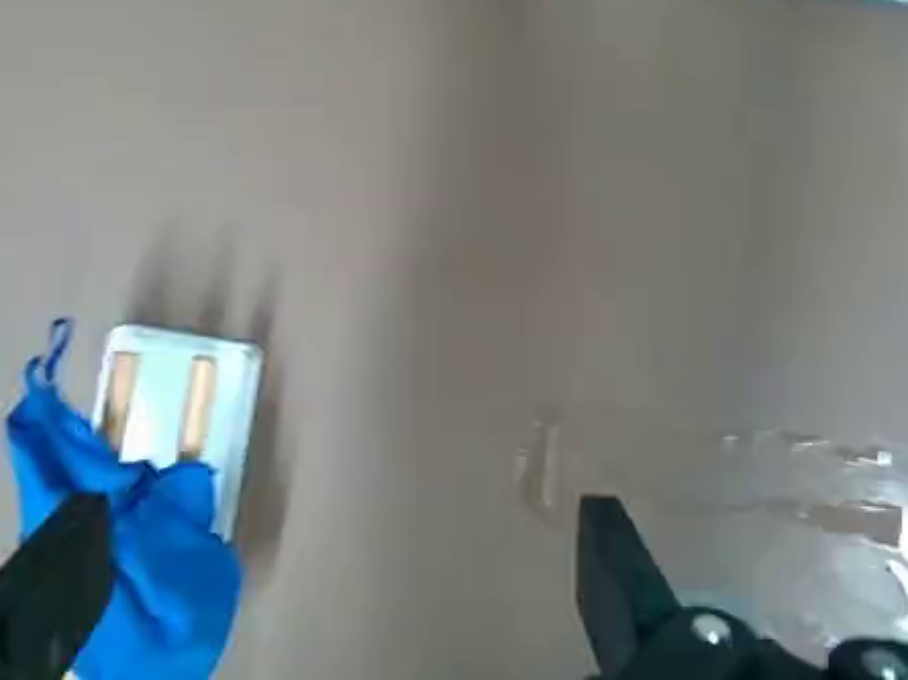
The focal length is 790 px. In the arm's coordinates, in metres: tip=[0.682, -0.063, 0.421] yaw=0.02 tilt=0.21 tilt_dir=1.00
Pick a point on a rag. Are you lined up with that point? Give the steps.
Rag: pixel (133, 556)
Where the gripper would land: (322, 347)
Offset right in the image ≈ -0.100 m
Offset up in the image ≈ -0.094 m
Image right, in the arm's axes = (cos(yaw), sin(yaw)) = (cos(0.02), sin(0.02)) = (1.000, 0.020)
Image up, in the arm's axes = (-sin(yaw), cos(yaw)) = (-0.020, 1.000)
Move = offset right × image right + offset up × image up = -0.100 × (1.000, 0.020) + (-0.094) × (-0.020, 1.000) = (-0.098, -0.096) m
Goal = tip + move = (0.682, -0.063) + (-0.098, -0.096) = (0.584, -0.159) m
Distance to move = √((-0.098)² + (-0.096)²) = 0.137 m
Lined up (within 0.02 m)? 0.137 ≥ 0.02, so no
